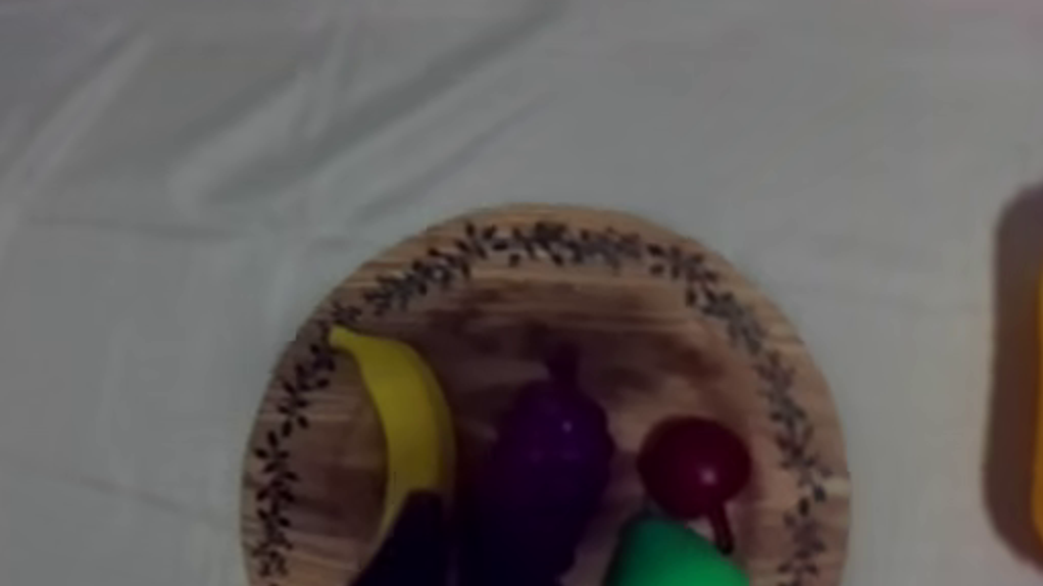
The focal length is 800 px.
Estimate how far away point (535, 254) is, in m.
0.401
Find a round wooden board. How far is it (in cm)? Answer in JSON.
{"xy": [519, 278], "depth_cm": 40.2}
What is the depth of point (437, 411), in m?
0.371
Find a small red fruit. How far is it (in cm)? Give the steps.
Pixel: (694, 454)
Edge pixels: (674, 516), (731, 433)
Size in pixels = sqrt((731 - 674)^2 + (516 - 433)^2) = 101 px
Real size ≈ 4.5 cm
Depth = focal length * real size / size in pixels = 800 * 4.5 / 101 = 35.6 cm
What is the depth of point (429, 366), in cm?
38.5
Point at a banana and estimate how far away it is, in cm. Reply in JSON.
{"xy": [399, 378], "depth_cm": 37.4}
